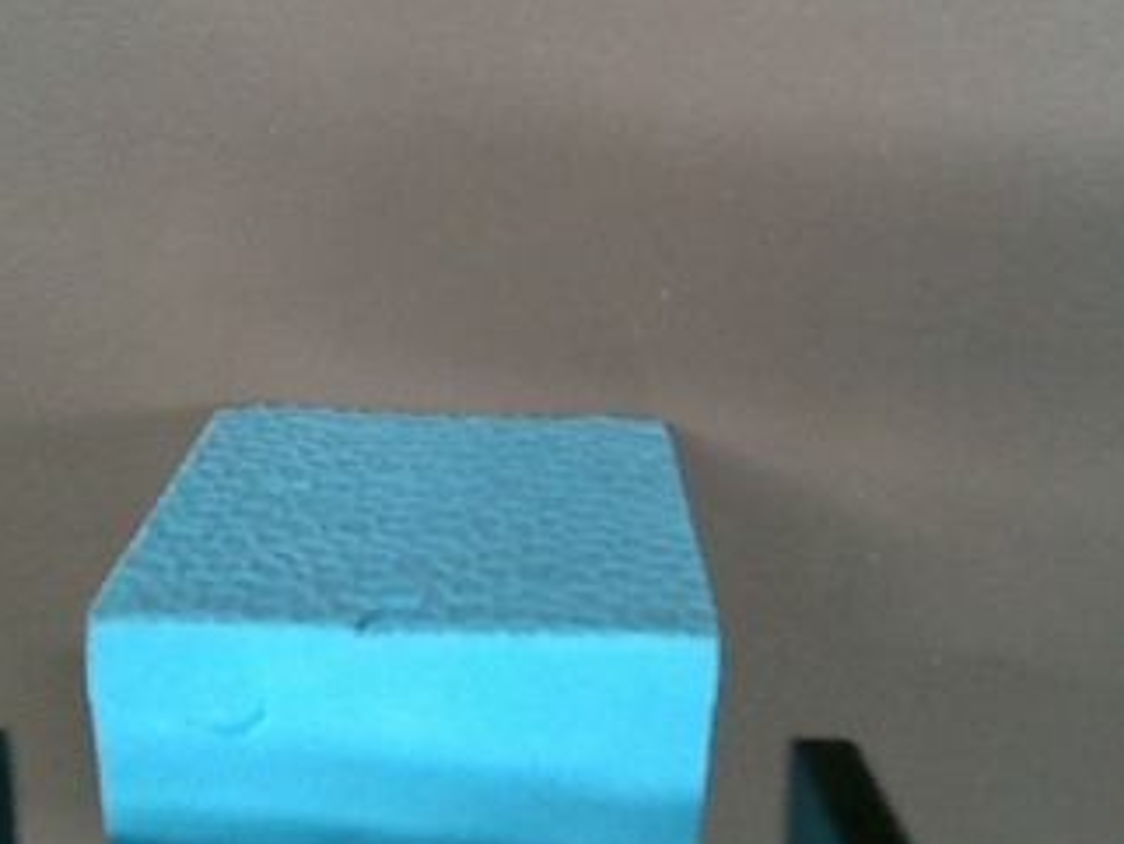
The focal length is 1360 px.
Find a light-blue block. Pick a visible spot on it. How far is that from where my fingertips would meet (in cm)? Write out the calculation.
Where the fingertips would meet: at (413, 772), depth ≈ 16.4 cm
Light-blue block: at (404, 649), depth ≈ 12.2 cm
Ahead = object depth − fingertip depth = 12.2 − 16.4 = -4.2 cm
Right of the fingertips ≈ 0.2 cm
Down from the fingertips ≈ -2.6 cm
Total distance = √(ahead² + right² + down²) = √((-4.2)² + 0.2² + (-2.6)²) = 4.9 cm
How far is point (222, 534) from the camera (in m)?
0.142
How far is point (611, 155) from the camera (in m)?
0.169
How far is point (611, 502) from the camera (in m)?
0.153
